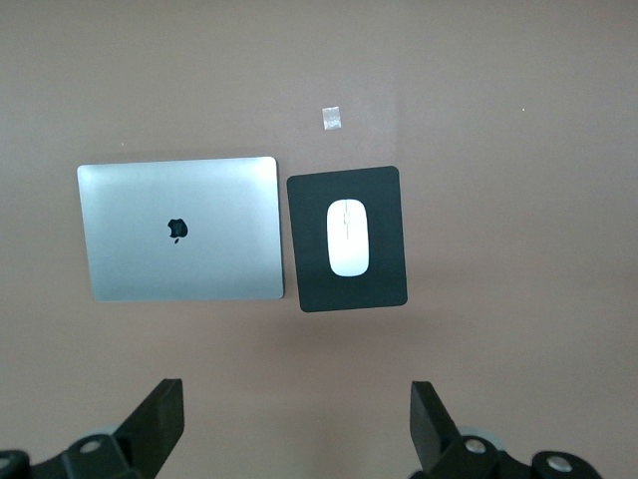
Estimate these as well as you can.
Of the two objects, the white mouse and the laptop, the one that is longer in reality is the laptop.
from the camera's view, the laptop is, relative to the white mouse, on the left.
